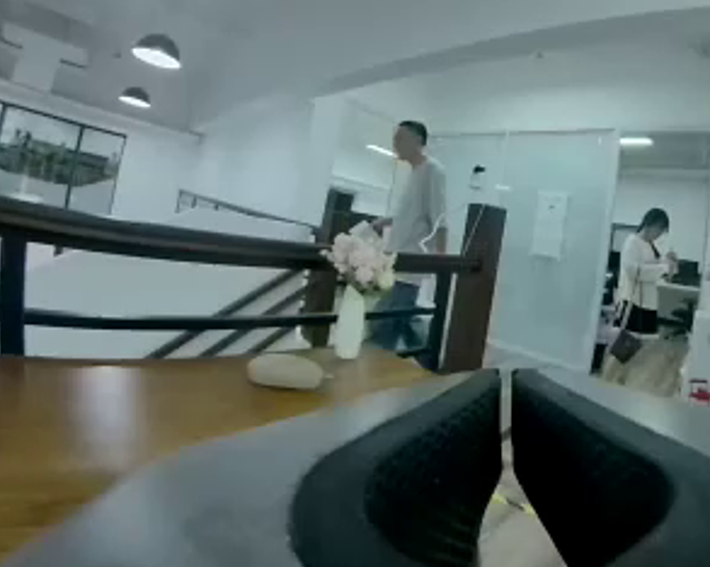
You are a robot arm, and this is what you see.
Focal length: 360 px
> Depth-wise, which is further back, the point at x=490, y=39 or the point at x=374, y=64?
The point at x=374, y=64.
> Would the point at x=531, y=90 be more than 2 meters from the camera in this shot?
Yep.
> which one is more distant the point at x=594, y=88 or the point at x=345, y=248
The point at x=594, y=88.
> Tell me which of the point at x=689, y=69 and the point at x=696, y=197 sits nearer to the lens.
The point at x=689, y=69.
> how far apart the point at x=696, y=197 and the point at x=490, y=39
3.02 meters.
